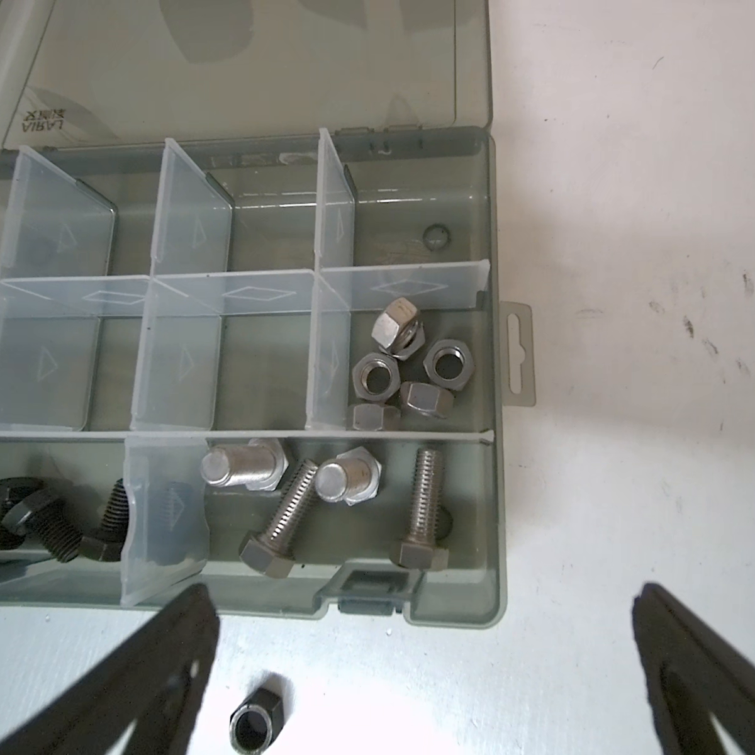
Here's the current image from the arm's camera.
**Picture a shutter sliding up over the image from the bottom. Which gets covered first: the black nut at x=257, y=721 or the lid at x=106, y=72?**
The black nut.

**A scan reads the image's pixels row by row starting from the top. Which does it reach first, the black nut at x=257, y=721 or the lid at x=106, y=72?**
The lid.

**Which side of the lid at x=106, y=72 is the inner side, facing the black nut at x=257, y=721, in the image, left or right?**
Right.

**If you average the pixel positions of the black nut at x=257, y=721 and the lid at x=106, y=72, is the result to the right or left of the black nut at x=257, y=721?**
Left.

